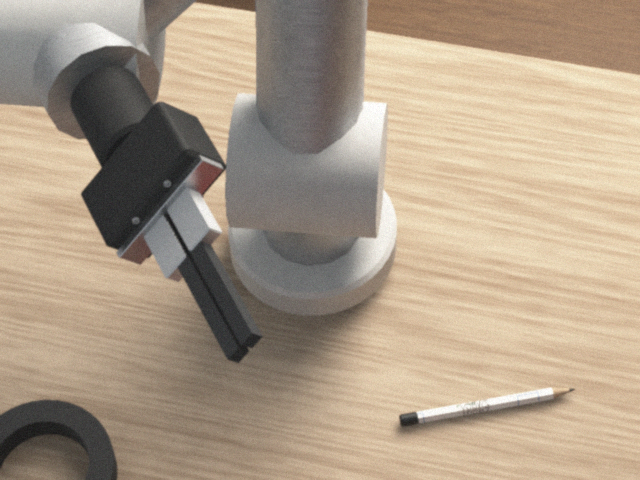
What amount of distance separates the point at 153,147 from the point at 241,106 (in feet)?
0.73

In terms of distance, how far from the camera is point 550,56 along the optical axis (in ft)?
8.18

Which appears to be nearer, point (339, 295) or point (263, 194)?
point (263, 194)

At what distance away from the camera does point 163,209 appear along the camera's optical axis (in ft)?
3.50

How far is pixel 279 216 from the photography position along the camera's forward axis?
1.28 meters

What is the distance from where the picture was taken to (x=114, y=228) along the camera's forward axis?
1.07 meters

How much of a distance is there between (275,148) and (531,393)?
28.9 cm

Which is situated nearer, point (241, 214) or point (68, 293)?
point (241, 214)

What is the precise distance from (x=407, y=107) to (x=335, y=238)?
20.8 cm

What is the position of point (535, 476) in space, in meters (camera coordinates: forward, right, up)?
(1.293, 0.170, -0.187)

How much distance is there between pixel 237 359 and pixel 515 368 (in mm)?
408

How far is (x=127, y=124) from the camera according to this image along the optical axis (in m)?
1.09

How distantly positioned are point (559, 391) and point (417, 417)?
0.386 ft

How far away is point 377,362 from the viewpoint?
135.2 cm

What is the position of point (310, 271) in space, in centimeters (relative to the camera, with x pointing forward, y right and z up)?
(136.1, -0.8, -2.6)

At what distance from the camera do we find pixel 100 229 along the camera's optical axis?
1.08 m

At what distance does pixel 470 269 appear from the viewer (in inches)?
55.07

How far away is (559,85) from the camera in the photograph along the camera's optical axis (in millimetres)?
1504

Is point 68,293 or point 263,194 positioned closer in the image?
point 263,194

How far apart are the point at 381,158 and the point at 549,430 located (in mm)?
258

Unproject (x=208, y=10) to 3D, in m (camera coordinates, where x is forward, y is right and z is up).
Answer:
(1.565, -0.107, 0.220)
